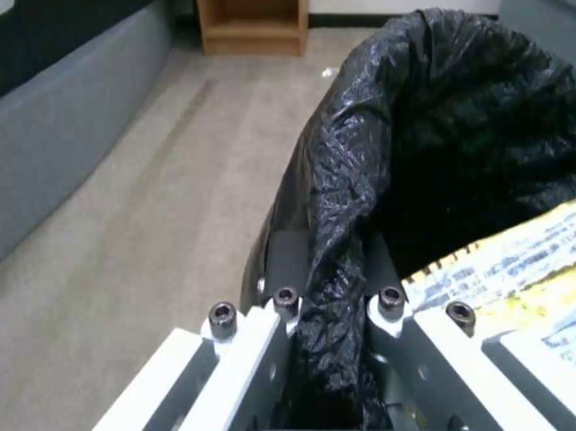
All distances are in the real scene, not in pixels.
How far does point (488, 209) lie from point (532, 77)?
5.7 cm

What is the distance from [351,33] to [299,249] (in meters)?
1.477

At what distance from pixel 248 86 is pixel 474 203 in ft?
3.245

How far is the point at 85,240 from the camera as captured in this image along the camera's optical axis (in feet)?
2.032

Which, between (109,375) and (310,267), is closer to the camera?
(310,267)

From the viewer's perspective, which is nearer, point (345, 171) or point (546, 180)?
point (345, 171)

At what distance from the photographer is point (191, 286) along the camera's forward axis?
539mm

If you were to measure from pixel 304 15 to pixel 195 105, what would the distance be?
543 mm

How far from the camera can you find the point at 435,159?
6.56 inches

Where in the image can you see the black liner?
[395, 152]

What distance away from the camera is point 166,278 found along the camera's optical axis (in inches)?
21.79

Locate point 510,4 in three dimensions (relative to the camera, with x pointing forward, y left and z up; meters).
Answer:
(1.212, -0.861, 0.613)

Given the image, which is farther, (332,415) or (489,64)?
(489,64)

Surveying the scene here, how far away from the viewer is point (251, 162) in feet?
2.563

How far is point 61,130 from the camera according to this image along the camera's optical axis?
26.57 inches

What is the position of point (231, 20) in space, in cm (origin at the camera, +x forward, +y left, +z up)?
(136.0, 24.2, 62.5)

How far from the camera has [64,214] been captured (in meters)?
0.670

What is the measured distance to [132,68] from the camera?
36.78 inches
